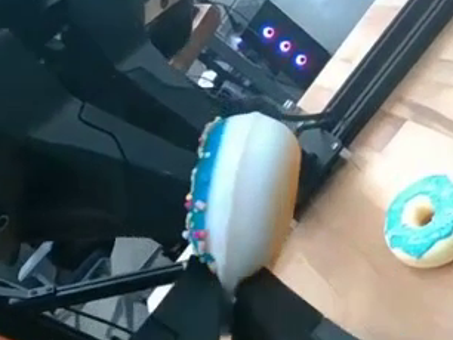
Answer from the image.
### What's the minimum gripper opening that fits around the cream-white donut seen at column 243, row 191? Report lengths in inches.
0.8 inches.

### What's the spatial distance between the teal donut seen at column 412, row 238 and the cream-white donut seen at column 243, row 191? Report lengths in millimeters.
365 millimeters.

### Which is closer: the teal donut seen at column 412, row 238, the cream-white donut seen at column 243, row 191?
The cream-white donut.

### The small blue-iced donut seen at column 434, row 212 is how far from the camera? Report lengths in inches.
15.8 inches.

